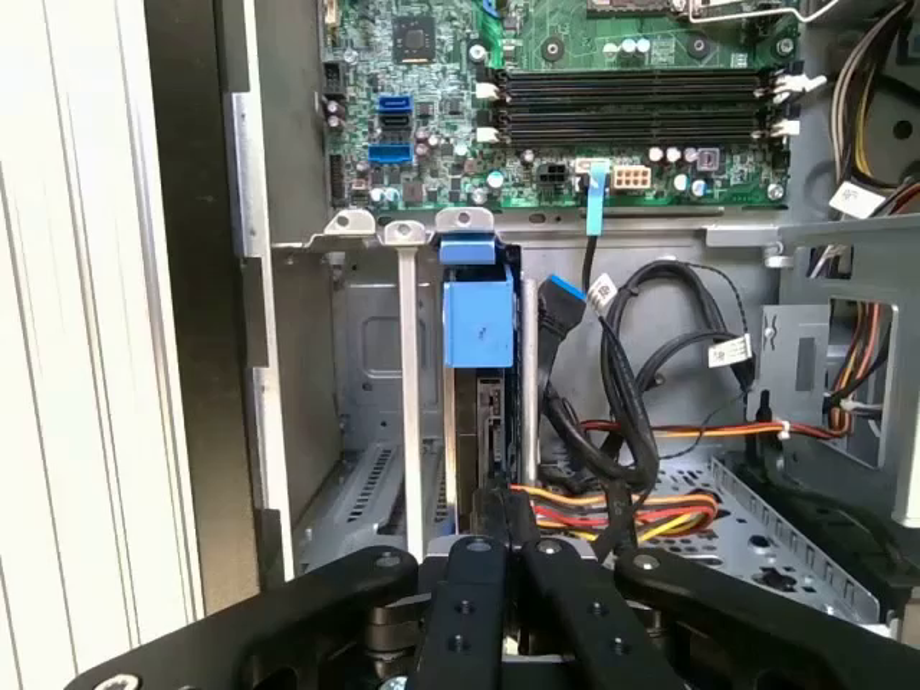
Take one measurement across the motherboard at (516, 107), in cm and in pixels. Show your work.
Physical size ≈ 24.1 cm
Endpoints: (322, 107), (795, 107)
Apparent size = 795 − 322 = 473 px
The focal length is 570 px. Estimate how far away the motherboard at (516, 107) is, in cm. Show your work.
Distance from the camera = focal length × physical size / apparent size = 570 × 24.1 / 473 = 29.0 cm
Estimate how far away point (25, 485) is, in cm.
36.5
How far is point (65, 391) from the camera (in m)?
0.355
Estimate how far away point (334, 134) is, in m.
0.307
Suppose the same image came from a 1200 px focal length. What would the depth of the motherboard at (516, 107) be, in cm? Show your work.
Distance from the camera = focal length × physical size / apparent size = 1200 × 24.1 / 473 = 61.1 cm
